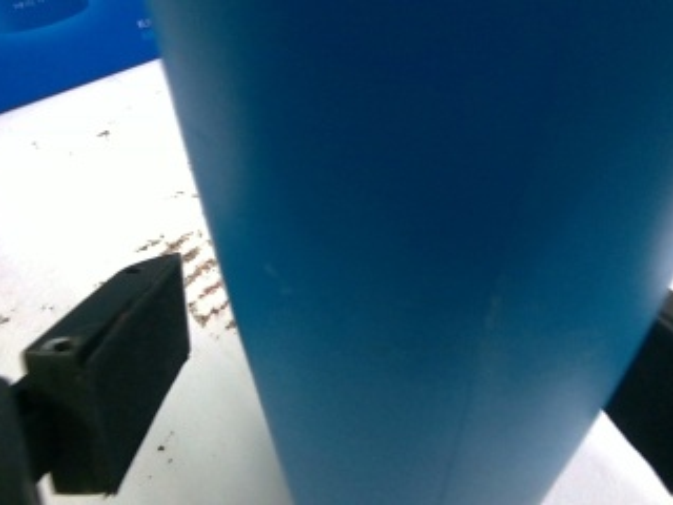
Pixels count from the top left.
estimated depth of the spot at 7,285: 8 in.
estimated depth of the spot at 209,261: 8 in.
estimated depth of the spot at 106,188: 10 in.
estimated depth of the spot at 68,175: 10 in.
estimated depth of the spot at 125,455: 3 in.
